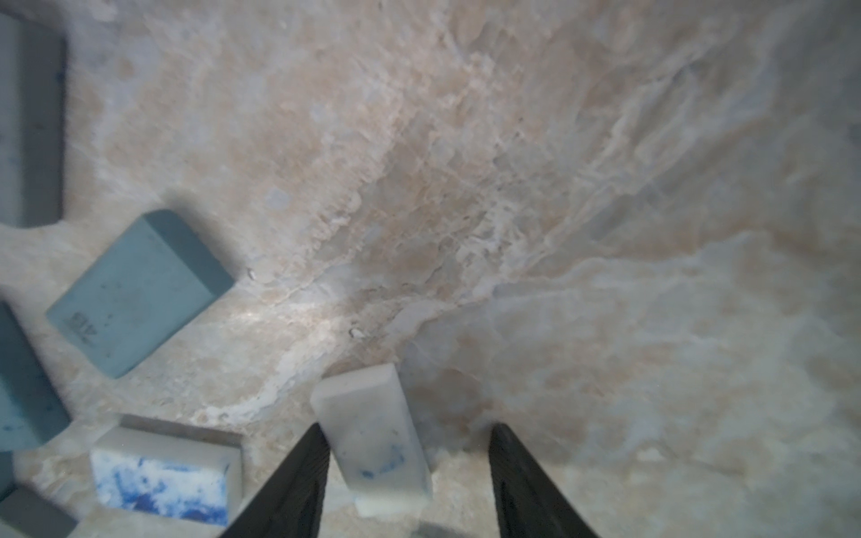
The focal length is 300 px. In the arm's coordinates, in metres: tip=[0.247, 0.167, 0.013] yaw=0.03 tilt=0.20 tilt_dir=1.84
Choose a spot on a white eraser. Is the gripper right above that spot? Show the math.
White eraser: at (372, 443)
Going straight down, the gripper lands at: (413, 441)
Error right in the picture ≈ -0.012 m
Error up in the picture ≈ 0.006 m
Picture right, in the arm's axes = (cos(yaw), sin(yaw)) = (cos(0.03), sin(0.03)) = (1.000, 0.030)
Picture up, in the arm's axes = (-sin(yaw), cos(yaw)) = (-0.030, 1.000)
Move = error right × picture right + error up × picture up = -0.012 × (1.000, 0.030) + 0.006 × (-0.030, 1.000) = (-0.012, 0.006) m
New position = tip + move = (0.247, 0.167) + (-0.012, 0.006) = (0.235, 0.173) m
Distance to move = √((-0.012)² + 0.006²) = 0.013 m
Lined up (within 0.02 m)? 0.013 < 0.02, so yes
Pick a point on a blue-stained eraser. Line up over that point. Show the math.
Blue-stained eraser: at (160, 484)
Going straight down, the gripper lands at: (413, 441)
Error right in the picture ≈ -0.081 m
Error up in the picture ≈ -0.015 m
Picture right, in the arm's axes = (cos(yaw), sin(yaw)) = (cos(0.03), sin(0.03)) = (1.000, 0.030)
Picture up, in the arm's axes = (-sin(yaw), cos(yaw)) = (-0.030, 1.000)
Move = error right × picture right + error up × picture up = -0.081 × (1.000, 0.030) + (-0.015) × (-0.030, 1.000) = (-0.081, -0.017) m
New position = tip + move = (0.247, 0.167) + (-0.081, -0.017) = (0.166, 0.150) m
Distance to move = √((-0.081)² + (-0.017)²) = 0.083 m
Lined up before the move (within 0.02 m)? 0.083 ≥ 0.02, so no
